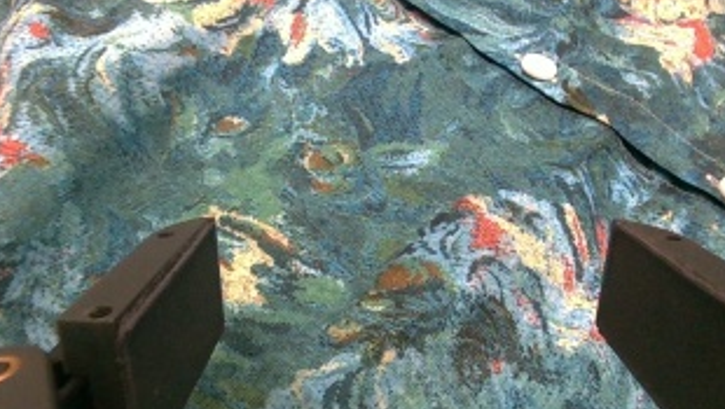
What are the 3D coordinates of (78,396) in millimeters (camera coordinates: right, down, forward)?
(-34, 23, 61)

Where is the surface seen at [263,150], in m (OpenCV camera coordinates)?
(-0.028, -0.015, 0.146)

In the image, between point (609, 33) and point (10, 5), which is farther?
point (609, 33)

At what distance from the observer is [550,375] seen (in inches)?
4.68

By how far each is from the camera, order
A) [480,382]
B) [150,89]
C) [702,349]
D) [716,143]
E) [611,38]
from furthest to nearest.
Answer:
[611,38]
[716,143]
[150,89]
[480,382]
[702,349]

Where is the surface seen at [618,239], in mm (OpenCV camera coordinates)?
(44, 6, 87)

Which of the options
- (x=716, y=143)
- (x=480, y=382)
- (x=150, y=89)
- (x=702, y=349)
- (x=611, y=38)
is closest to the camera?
(x=702, y=349)

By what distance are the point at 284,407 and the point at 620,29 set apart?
0.195m

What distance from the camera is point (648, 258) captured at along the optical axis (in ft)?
0.262

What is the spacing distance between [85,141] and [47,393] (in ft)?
0.267

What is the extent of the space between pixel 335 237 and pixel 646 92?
5.16 inches

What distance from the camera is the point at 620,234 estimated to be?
0.087 m

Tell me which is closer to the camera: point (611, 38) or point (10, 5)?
point (10, 5)

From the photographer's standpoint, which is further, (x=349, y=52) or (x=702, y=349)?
(x=349, y=52)

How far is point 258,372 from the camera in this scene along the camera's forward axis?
0.363ft

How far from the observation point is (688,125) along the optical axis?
0.582 feet

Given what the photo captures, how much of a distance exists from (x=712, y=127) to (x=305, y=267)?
15.4cm

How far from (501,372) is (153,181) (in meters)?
0.101

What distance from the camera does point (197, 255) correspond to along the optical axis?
8.3 cm

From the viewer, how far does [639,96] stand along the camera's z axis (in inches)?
7.14

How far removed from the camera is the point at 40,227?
109 mm

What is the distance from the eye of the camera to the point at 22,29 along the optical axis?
0.442ft
